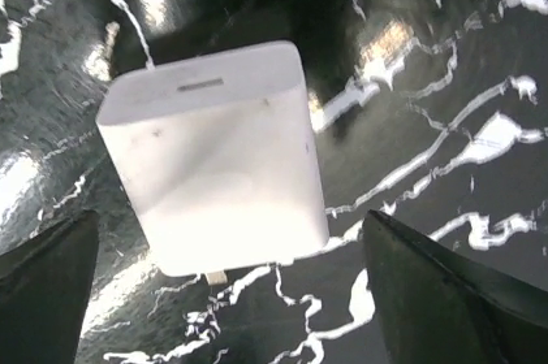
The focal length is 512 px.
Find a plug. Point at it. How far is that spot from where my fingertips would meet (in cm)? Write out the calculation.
Where the fingertips would meet: pixel (228, 220), depth ≈ 14.9 cm
Plug: pixel (218, 163), depth ≈ 13.1 cm
Forward = object depth - fingertip depth = 13.1 - 14.9 = -1.8 cm
Right of the fingertips ≈ -0.2 cm
Down from the fingertips ≈ -1.7 cm
Total distance = sqrt(forward^2 + right^2 + down^2) = sqrt((-1.8)^2 + (-0.2)^2 + (-1.7)^2) = 2.5 cm
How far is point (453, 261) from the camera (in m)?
0.100
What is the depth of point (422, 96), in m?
0.156
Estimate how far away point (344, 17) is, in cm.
14.2
